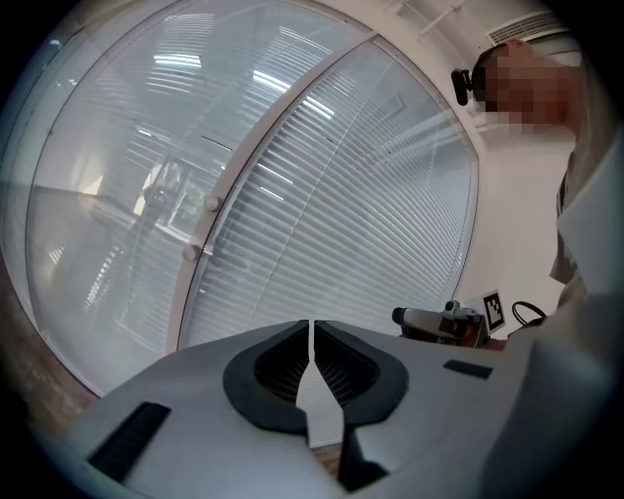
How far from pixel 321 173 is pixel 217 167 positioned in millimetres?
241

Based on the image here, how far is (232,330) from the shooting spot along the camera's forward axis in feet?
1.077

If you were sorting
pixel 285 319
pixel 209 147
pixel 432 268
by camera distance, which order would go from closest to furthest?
pixel 209 147 → pixel 285 319 → pixel 432 268

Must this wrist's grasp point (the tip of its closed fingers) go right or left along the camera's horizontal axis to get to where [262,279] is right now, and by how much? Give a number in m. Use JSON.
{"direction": "left", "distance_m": 0.127}

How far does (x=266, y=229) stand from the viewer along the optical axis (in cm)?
33.1

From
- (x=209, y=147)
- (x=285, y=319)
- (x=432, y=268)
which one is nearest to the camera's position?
(x=209, y=147)

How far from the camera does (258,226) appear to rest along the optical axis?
1.065 feet

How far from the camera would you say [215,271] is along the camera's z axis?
0.995 ft

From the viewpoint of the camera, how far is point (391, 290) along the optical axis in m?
0.471

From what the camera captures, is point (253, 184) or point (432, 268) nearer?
point (253, 184)

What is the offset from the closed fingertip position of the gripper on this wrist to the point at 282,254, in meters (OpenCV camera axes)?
(-0.080, -0.040, 0.239)

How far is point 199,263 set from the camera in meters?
0.273

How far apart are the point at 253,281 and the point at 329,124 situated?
0.465 m

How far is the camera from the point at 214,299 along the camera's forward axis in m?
0.307

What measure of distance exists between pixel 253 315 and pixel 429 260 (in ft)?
2.209

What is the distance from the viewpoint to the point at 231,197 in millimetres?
282

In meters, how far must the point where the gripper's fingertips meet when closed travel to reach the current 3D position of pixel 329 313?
0.328

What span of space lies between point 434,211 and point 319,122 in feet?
1.796

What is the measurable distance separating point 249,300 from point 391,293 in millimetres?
458

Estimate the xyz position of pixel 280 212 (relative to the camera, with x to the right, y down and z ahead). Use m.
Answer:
(-0.075, -0.086, 0.336)

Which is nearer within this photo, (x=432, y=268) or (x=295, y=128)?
(x=295, y=128)

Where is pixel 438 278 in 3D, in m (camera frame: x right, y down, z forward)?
(0.591, 0.136, 0.561)

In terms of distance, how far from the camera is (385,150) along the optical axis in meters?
0.398

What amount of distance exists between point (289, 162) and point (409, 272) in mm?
542

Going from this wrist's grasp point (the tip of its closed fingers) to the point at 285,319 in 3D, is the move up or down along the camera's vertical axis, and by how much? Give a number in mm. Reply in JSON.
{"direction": "down", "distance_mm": 134}

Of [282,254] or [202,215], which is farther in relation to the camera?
[282,254]

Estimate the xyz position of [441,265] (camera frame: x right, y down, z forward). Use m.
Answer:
(0.600, 0.075, 0.555)
